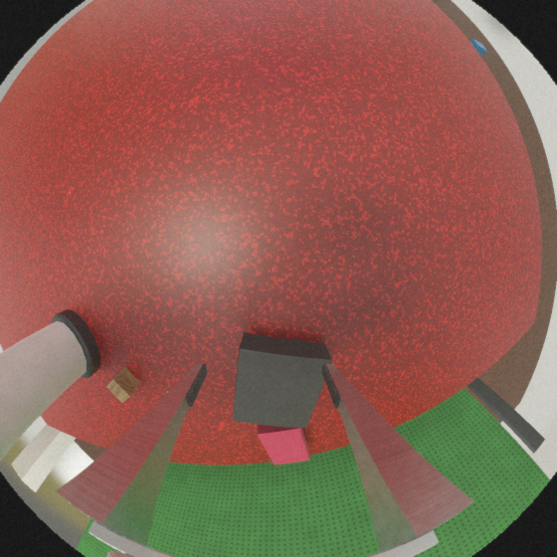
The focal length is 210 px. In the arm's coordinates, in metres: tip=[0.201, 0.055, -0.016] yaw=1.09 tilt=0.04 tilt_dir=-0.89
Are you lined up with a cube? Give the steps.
Cube: at (123, 385)
Where the gripper would land: (266, 333)
Offset right in the image: about -0.157 m
Offset up in the image: about -0.064 m
Image right, in the arm's axes = (cos(yaw), sin(yaw)) = (cos(1.09), sin(1.09)) = (0.462, 0.887)
Image up, in the arm's axes = (-sin(yaw), cos(yaw)) = (-0.887, 0.462)
Move = offset right * image right + offset up * image up = -0.157 * (0.462, 0.887) + (-0.064) * (-0.887, 0.462) = (-0.016, -0.169) m
New position = tip + move = (0.201, 0.055) + (-0.016, -0.169) = (0.185, -0.114) m
Length of the move = sqrt((-0.016)^2 + (-0.169)^2) = 0.170 m
Lined up (within 0.02 m)? 0.170 >= 0.02, so no
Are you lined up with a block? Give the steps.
Block: at (283, 444)
Where the gripper would land: (266, 333)
Offset right in the image: about 0.014 m
Offset up in the image: about -0.130 m
Image right, in the arm's axes = (cos(yaw), sin(yaw)) = (cos(1.09), sin(1.09)) = (0.462, 0.887)
Image up, in the arm's axes = (-sin(yaw), cos(yaw)) = (-0.887, 0.462)
Move = offset right * image right + offset up * image up = 0.014 * (0.462, 0.887) + (-0.130) * (-0.887, 0.462) = (0.122, -0.048) m
New position = tip + move = (0.201, 0.055) + (0.122, -0.048) = (0.323, 0.007) m
Length of the move = sqrt(0.122^2 + (-0.048)^2) = 0.131 m
Lined up (within 0.02 m)? 0.131 >= 0.02, so no
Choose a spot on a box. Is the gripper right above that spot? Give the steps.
Box: at (278, 380)
Where the gripper would land: (266, 333)
Offset right in the image: about 0.009 m
Offset up in the image: about -0.027 m
Image right, in the arm's axes = (cos(yaw), sin(yaw)) = (cos(1.09), sin(1.09)) = (0.462, 0.887)
Image up, in the arm's axes = (-sin(yaw), cos(yaw)) = (-0.887, 0.462)
Move = offset right * image right + offset up * image up = 0.009 * (0.462, 0.887) + (-0.027) * (-0.887, 0.462) = (0.028, -0.004) m
New position = tip + move = (0.201, 0.055) + (0.028, -0.004) = (0.229, 0.051) m
Length of the move = sqrt(0.028^2 + (-0.004)^2) = 0.028 m
Lined up (within 0.02 m)? 0.028 >= 0.02, so no
